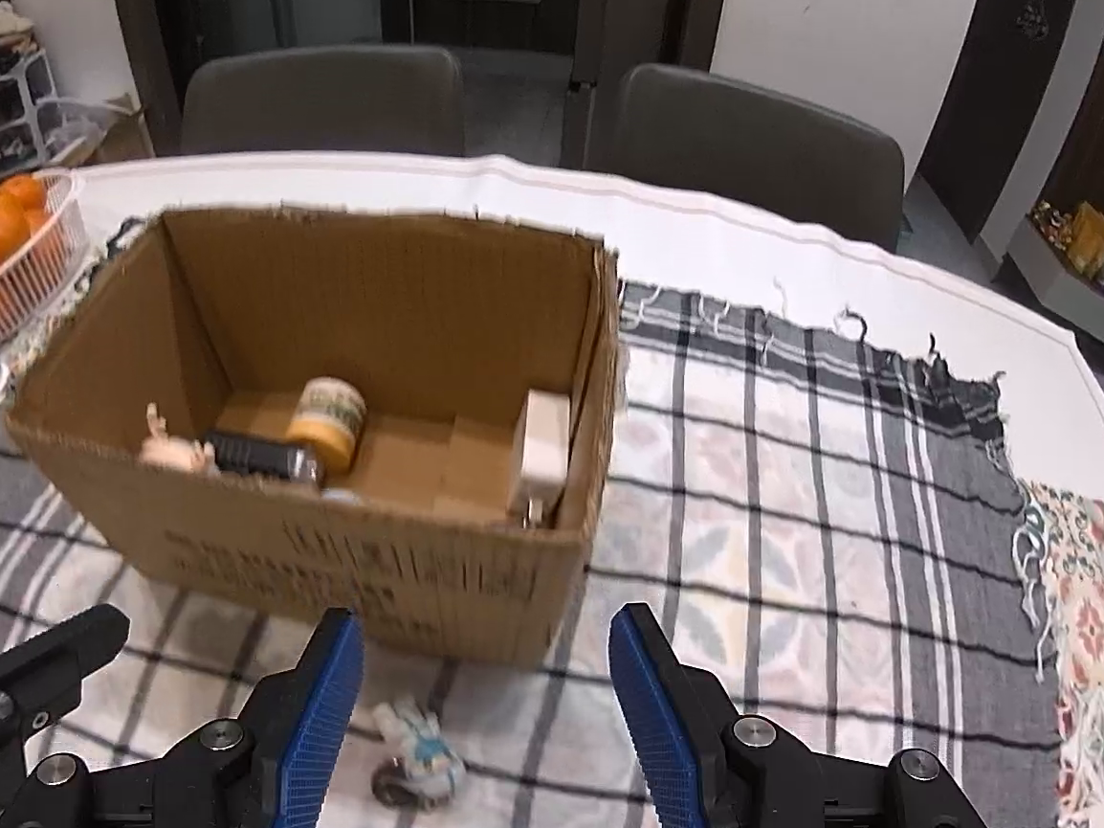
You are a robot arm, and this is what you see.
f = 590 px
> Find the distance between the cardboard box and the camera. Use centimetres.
The cardboard box sits about 28.9 centimeters away.
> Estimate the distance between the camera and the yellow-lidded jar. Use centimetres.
Close to 31.6 centimeters.
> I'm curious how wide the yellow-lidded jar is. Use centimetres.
3.8 centimeters or so.
